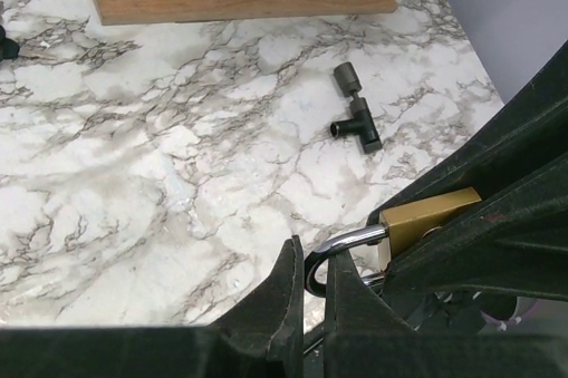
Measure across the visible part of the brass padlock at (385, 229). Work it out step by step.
Real size: about 1.3 cm
Edges: (379, 217), (398, 253)
Size in pixels = sqrt((398 - 379)^2 + (253 - 217)^2) = 41 px
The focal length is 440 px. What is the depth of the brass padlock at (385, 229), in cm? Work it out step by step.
Distance from the camera = focal length * real size / size in pixels = 440 * 1.3 / 41 = 14.0 cm
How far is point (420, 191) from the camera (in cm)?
13.8
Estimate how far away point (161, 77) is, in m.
0.495
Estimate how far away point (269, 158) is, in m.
0.534
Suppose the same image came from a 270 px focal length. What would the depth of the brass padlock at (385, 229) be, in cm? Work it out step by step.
Distance from the camera = focal length * real size / size in pixels = 270 * 1.3 / 41 = 8.6 cm
